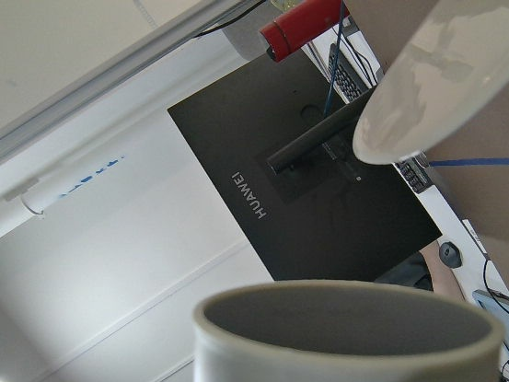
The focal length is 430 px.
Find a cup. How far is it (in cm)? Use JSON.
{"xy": [304, 361], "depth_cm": 8.5}
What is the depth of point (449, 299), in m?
0.14
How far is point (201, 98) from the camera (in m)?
0.88
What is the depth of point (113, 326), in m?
2.49
